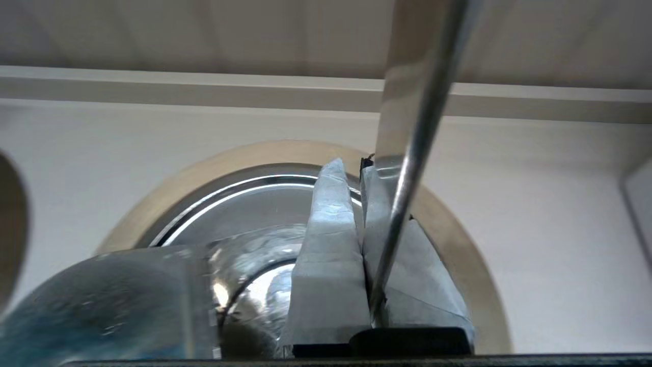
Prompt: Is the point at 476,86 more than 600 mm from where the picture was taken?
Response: No.

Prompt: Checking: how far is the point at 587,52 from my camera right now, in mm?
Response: Roughly 250 mm.

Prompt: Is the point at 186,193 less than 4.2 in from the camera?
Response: No.

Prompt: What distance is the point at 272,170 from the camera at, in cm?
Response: Roughly 26.8 cm.

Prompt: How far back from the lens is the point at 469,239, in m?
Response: Roughly 0.242 m.

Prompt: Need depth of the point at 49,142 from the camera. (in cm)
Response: Roughly 27.1 cm.

